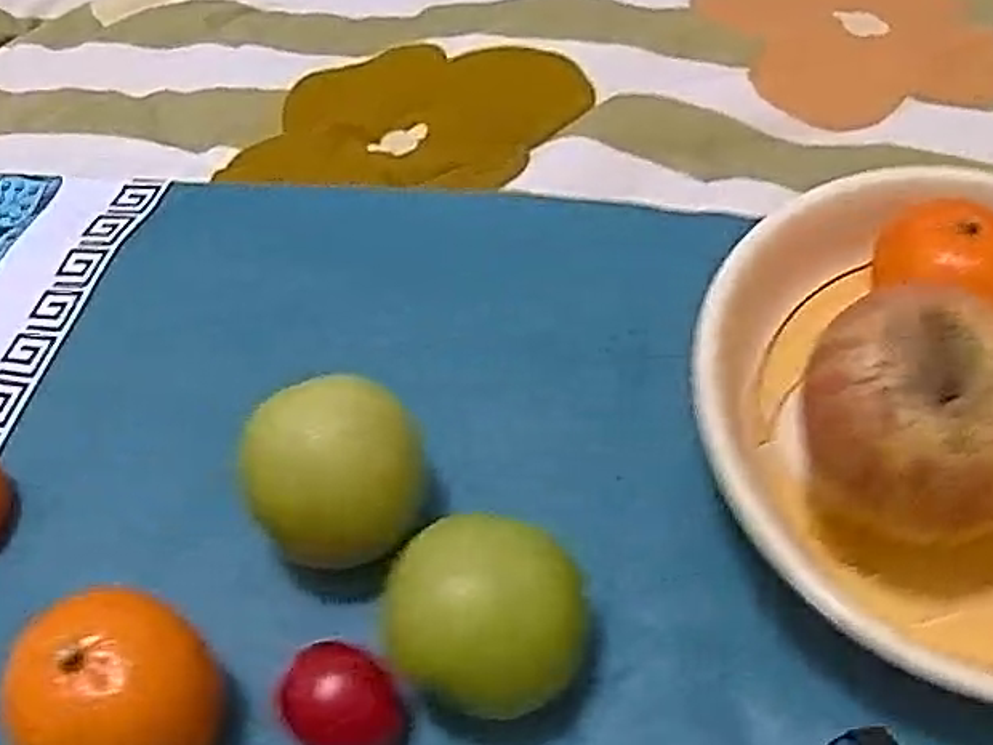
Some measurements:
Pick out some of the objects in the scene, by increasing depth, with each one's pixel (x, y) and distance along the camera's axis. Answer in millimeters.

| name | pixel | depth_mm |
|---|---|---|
| green apple | [486, 614] | 231 |
| green apple | [330, 467] | 268 |

